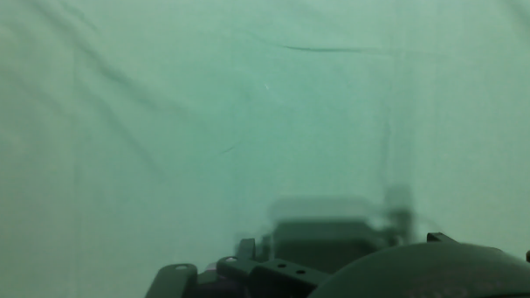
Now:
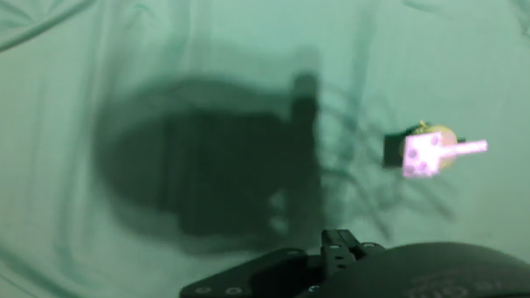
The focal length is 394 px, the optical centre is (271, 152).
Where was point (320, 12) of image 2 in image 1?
[340, 76]
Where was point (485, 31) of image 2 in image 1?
[510, 73]
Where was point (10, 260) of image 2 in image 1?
out of view
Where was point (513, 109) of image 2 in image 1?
out of view
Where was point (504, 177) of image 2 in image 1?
out of view
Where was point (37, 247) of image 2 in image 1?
out of view
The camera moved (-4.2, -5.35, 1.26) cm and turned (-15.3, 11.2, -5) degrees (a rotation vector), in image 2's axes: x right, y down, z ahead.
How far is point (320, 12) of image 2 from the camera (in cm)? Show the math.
Same point in image 1: (340, 76)
Lens distortion: small
Corrected for the turn = (340, 76) rotated by (15.3, -11.2, 5) degrees = (276, -36)
Shift in y = -36 − 12 = -48 px
Pixels from centre = -36 − 152 = -188 px
Depth = (focal length × move down − pixels from centre × move ahead) / shift = (394 × (-5.35) − (-188) × 1.26) / (-48) = (-2107.9 − (-236.88)) / (-48) = -1871.02 / (-48) = 39.0 cm
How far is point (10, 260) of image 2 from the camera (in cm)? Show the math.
Same point in image 1: out of view, so can't triangulate
Estimated depth ≈ 40.1 cm
